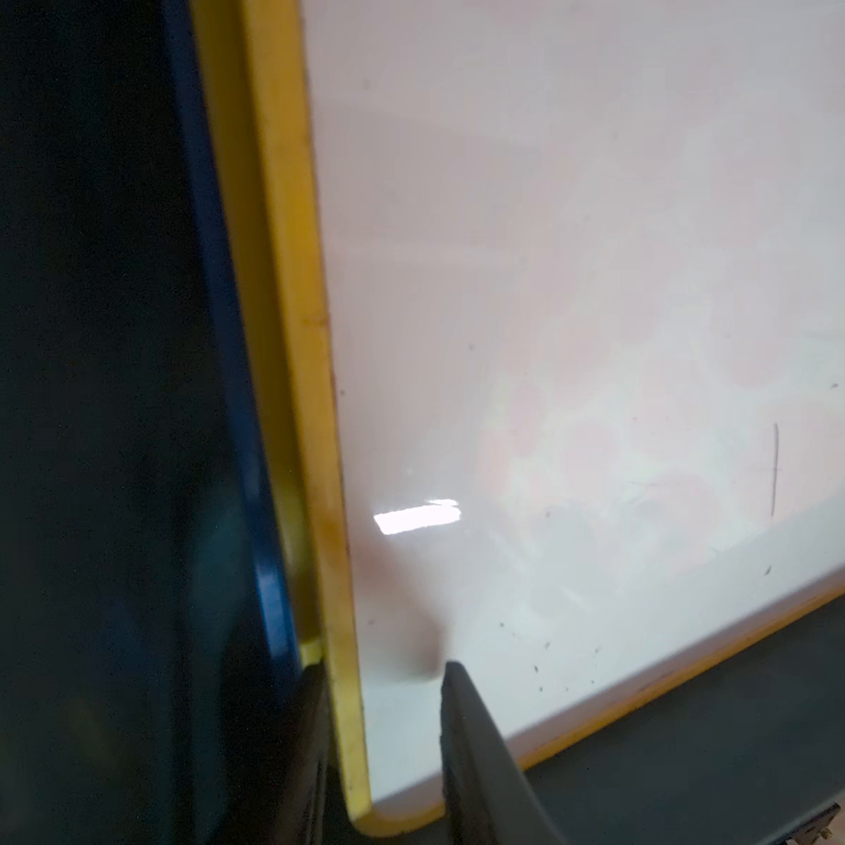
Needed: the hand-frame displacement taking the fingertips to the flat white rectangular whiteboard seen at <632, 329>. Report lengths in centimeters. -> Roughly 4.0 cm to the right, 6.5 cm up and 1.3 cm forward.
